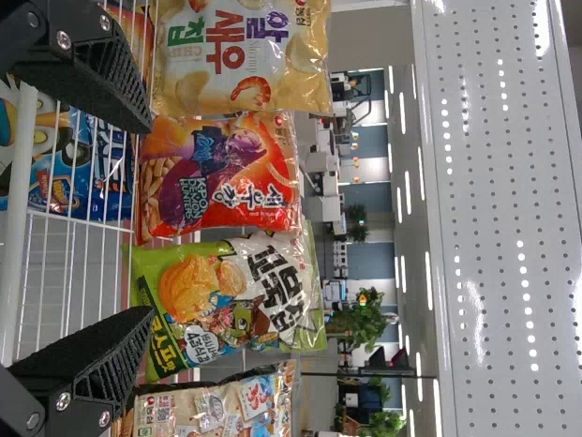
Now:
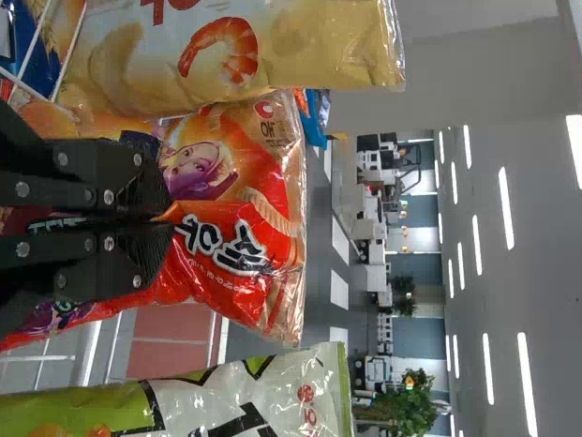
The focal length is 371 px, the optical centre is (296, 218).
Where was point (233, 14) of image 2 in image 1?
[259, 75]
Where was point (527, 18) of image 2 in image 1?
out of view
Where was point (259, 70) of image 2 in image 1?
[270, 102]
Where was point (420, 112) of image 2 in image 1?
[366, 54]
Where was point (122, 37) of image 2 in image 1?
[196, 77]
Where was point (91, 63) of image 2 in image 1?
[177, 88]
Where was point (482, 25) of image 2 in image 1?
out of view
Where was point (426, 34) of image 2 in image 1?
out of view
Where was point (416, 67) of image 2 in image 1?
[362, 15]
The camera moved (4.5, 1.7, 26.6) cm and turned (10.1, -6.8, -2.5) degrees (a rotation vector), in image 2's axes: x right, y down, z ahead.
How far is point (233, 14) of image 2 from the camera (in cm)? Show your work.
Match in image 1: (259, 75)
Lens distortion: small
With the camera's turn undone = (259, 75) rotated by (-10.1, 6.8, 2.5) degrees = (309, 146)
Disparity in y = 146 - 14 = 132 px
Pixels from centre = 146 - 218 = -72 px
Depth = (focal length × move down - pixels from centre × move ahead) / disparity = (371 × 1.7 - (-72) × 26.6) / 132 = (630.7 - (-1915.2)) / 132 = 2545.9 / 132 = 19.3 cm
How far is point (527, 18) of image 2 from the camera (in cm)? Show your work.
Match in image 1: out of view, so can't triangulate
Depth ≈ 139.8 cm
